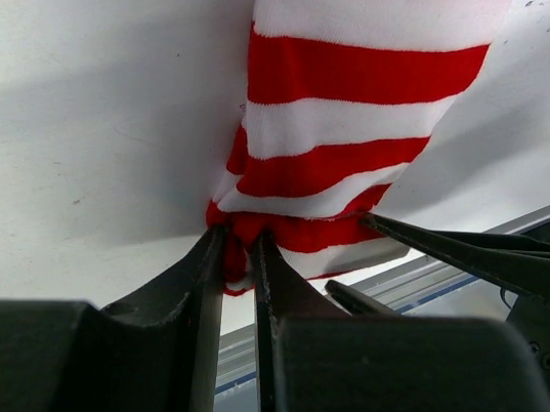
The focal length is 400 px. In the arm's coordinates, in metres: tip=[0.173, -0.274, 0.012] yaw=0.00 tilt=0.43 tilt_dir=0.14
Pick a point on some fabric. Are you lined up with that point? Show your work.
Fabric: pixel (373, 31)
Spot straight below the gripper: (240, 235)
Error right in the image ≈ 0.036 m
Error up in the image ≈ 0.074 m
Image right, in the arm's axes = (cos(yaw), sin(yaw)) = (cos(0.00), sin(0.00)) = (1.000, 0.000)
Image up, in the arm's axes = (-sin(yaw), cos(yaw)) = (0.000, 1.000)
Move = error right · image right + error up · image up = 0.036 · (1.000, 0.000) + 0.074 · (0.000, 1.000) = (0.036, 0.074) m
New position = tip + move = (0.173, -0.274) + (0.036, 0.074) = (0.209, -0.200) m
Distance to move = √(0.036² + 0.074²) = 0.082 m
Lined up (within 0.02 m)? 0.082 ≥ 0.02, so no
